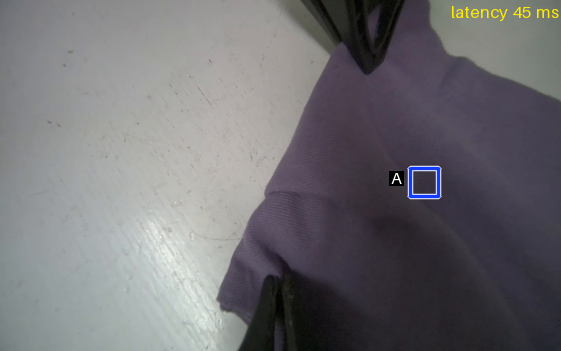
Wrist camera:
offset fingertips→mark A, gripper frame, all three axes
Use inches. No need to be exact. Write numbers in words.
four inches to the right, one inch up and two inches forward
